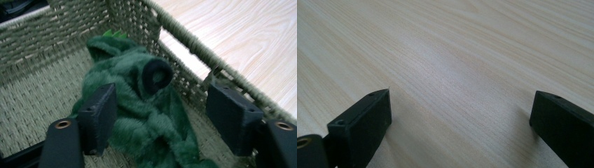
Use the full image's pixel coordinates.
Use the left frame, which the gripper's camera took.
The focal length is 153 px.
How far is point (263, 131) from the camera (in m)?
0.066
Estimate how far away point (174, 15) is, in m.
0.340
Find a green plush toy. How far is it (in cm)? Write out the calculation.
Pixel: (140, 105)
Edges: (118, 150), (173, 78)
Span in the image = sqrt((173 - 118)^2 + (150 - 78)^2) = 91 px
Real span: about 10.0 cm
Depth = focal length * real span / span in the image = 153 * 10.0 / 91 = 16.8 cm
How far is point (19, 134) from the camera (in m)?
0.213
